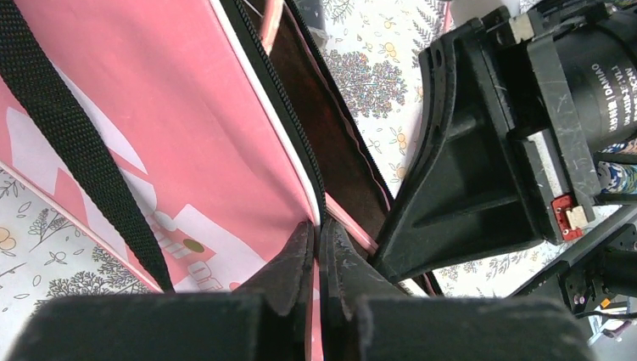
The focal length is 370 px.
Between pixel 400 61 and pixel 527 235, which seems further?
pixel 400 61

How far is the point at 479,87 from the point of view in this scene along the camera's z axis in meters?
0.147

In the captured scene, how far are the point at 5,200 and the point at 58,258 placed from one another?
5.0 centimetres

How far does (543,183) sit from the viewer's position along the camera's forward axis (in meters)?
0.145

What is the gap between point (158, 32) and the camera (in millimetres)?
135

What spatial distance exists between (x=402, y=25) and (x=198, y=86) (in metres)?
0.317

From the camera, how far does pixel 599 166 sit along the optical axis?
0.448m

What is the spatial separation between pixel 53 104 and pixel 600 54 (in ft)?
0.787

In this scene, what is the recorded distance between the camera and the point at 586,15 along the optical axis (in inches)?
6.21

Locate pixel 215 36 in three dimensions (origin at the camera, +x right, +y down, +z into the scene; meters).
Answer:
(-0.035, -0.049, 0.126)

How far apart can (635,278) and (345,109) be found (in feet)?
1.487

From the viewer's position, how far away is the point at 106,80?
0.162m

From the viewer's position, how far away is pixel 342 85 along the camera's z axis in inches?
14.04

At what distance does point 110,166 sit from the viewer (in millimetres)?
188

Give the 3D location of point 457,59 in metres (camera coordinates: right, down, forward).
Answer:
(0.058, -0.050, 0.151)

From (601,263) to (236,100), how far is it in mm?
589

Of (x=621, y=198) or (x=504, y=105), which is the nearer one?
(x=504, y=105)

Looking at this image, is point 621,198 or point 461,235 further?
point 621,198

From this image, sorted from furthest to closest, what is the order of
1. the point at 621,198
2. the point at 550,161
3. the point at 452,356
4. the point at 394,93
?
the point at 621,198 → the point at 394,93 → the point at 550,161 → the point at 452,356

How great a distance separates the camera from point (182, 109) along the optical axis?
15.1 cm

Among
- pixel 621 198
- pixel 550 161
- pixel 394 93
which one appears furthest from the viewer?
pixel 621 198

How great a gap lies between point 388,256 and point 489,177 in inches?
2.39

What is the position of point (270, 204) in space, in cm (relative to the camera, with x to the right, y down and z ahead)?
(-2.0, 1.0, 14.9)
